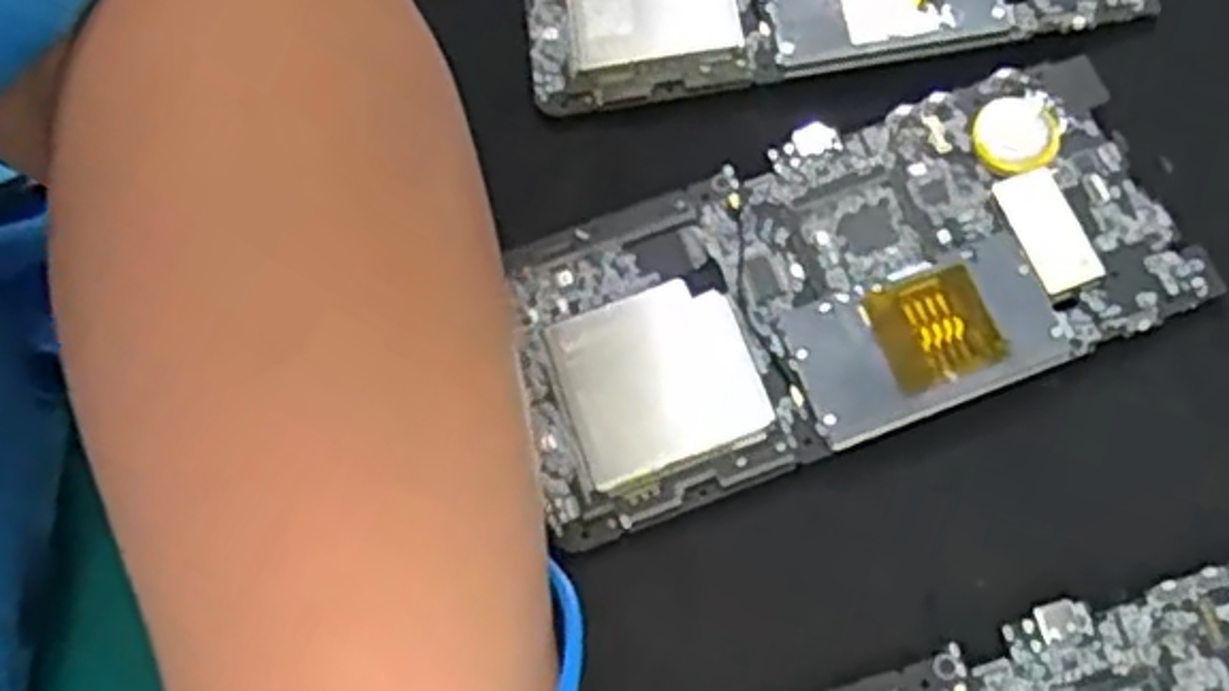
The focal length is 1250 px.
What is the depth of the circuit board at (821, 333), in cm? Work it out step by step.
Endpoints: (548, 516), (1210, 257)
Actual size: about 15.9 cm
Size in pixels = sqrt((1210 - 548)^2 + (516 - 257)^2) = 711 px
Depth = focal length * actual size / size in pixels = 1250 * 15.9 / 711 = 28.0 cm
